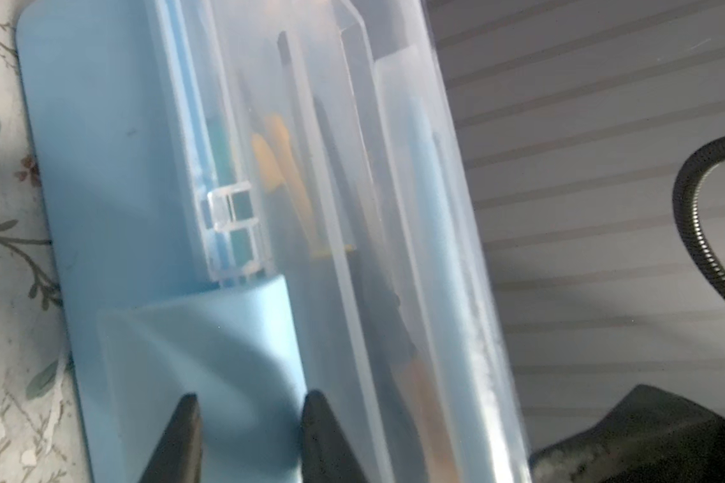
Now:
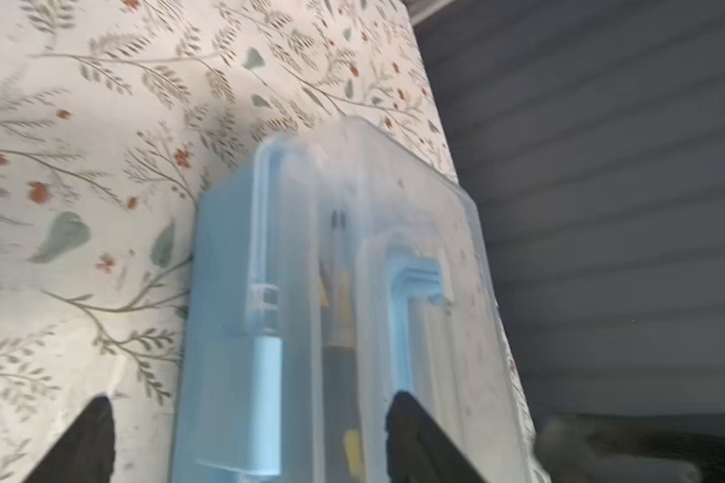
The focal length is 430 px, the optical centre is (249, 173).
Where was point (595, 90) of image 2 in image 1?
[466, 6]
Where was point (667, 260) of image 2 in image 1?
[504, 158]
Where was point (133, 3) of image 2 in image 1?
out of view
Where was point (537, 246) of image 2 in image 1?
hidden
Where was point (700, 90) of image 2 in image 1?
[545, 13]
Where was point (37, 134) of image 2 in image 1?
out of view
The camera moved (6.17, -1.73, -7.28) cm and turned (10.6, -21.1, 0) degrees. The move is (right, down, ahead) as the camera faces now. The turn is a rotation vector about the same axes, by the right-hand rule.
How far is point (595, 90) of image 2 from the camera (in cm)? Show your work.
In image 1: (466, 6)
Lens distortion: small, but non-square pixels can throw off triangulation
Depth by eye ≈ 56.6 cm
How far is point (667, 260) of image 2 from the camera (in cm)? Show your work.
In image 1: (504, 158)
Lens distortion: small
Corrected for the turn = (504, 158) rotated by (-10.6, 21.1, 0) degrees = (801, 249)
Disparity in x = 801 − 667 = 134 px
Pixels from centre = 801 − 249 = 552 px
Depth = (focal length × move right − pixels from centre × move ahead) ÷ disparity = (430 × 6.17 − 552 × (-7.28)) ÷ 134 = (2653.1 − (-4018.56)) ÷ 134 = 6671.66 ÷ 134 = 49.8 cm
